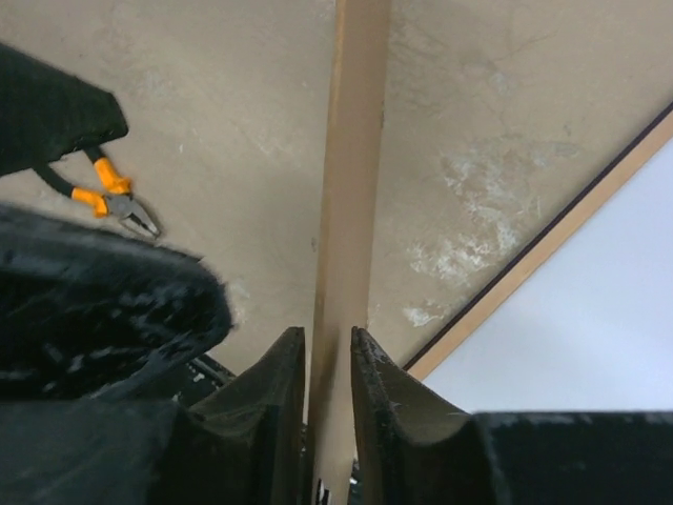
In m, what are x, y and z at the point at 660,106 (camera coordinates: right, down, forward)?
(0.272, -0.122, 0.381)

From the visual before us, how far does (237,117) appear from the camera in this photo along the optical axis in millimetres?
405

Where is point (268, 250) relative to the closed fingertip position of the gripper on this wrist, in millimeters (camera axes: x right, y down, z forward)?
(-58, -30, 263)

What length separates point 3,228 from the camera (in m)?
0.04

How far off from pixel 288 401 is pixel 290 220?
325mm

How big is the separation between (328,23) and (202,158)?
0.16 metres

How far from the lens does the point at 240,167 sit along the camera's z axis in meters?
0.41

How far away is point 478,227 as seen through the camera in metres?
0.40

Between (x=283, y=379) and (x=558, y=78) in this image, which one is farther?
(x=558, y=78)

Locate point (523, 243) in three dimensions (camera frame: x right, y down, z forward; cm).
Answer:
(16.2, -0.8, 39.5)

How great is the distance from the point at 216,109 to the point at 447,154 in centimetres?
20.7

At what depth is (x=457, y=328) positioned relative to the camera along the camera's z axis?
1.281ft

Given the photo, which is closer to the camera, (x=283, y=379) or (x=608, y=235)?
(x=283, y=379)

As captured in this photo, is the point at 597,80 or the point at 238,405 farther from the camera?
the point at 597,80

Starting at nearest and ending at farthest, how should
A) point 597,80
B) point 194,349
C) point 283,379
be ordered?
point 194,349, point 283,379, point 597,80

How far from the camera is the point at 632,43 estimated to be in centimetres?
37.9

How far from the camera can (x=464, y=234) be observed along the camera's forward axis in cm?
39.7

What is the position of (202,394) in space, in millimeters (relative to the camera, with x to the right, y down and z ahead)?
(-125, 132, 423)

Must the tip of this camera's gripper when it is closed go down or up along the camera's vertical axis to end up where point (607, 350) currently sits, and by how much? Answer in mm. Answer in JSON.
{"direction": "down", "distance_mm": 58}

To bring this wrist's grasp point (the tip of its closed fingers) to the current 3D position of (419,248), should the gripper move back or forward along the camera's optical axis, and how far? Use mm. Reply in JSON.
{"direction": "forward", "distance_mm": 253}

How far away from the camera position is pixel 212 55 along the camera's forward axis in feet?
1.32

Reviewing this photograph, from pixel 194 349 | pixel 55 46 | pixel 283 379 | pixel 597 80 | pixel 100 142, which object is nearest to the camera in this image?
pixel 194 349

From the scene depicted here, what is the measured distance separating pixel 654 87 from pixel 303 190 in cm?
30.7

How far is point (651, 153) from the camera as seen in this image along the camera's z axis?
367mm

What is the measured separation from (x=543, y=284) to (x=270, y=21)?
1.080ft

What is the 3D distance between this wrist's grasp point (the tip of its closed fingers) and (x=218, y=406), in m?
0.07

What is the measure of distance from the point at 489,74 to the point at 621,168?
0.436 ft
